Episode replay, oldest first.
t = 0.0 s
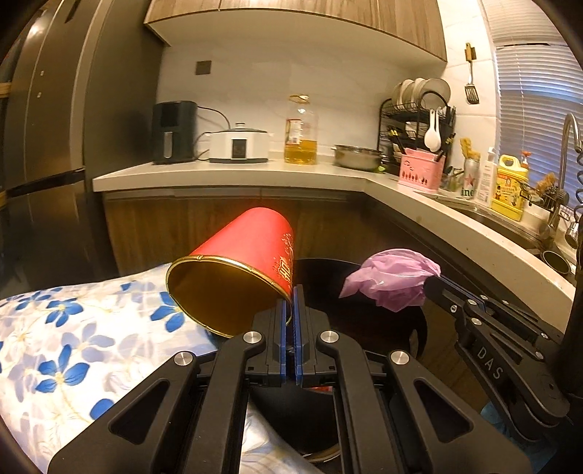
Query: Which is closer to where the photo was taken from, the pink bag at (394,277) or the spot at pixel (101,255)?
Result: The pink bag at (394,277).
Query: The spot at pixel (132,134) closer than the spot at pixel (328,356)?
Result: No.
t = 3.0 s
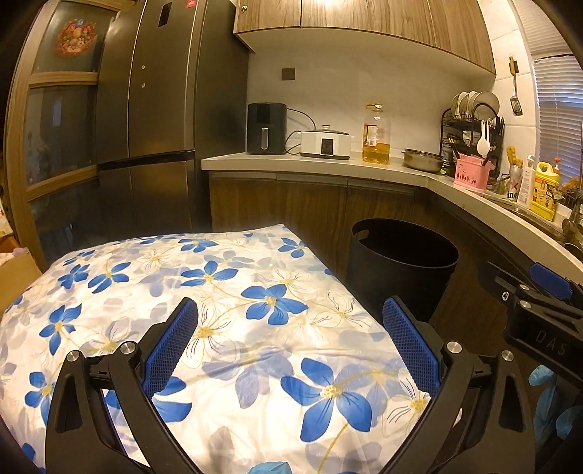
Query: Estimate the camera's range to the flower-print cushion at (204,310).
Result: Roughly 297 millimeters.
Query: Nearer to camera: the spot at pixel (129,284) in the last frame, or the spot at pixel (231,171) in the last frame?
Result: The spot at pixel (129,284) in the last frame.
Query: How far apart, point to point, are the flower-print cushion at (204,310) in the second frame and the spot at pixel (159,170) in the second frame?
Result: Roughly 820 millimeters.
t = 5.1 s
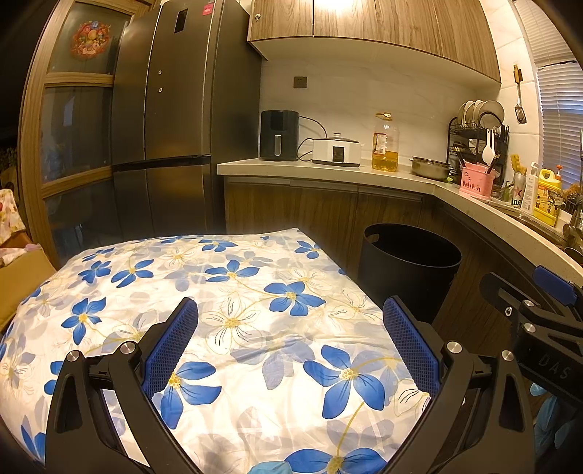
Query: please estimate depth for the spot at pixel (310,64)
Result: Roughly 1177 millimeters.
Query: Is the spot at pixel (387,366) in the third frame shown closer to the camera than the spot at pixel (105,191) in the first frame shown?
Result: Yes.
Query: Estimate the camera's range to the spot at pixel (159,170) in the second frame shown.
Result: Roughly 845 millimeters.
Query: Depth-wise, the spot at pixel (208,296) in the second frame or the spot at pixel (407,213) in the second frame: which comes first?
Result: The spot at pixel (208,296) in the second frame.
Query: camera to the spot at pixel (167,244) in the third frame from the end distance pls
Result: Roughly 730 millimeters.
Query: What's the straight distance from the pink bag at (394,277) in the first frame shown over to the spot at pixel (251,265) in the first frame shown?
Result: Roughly 112 millimeters.
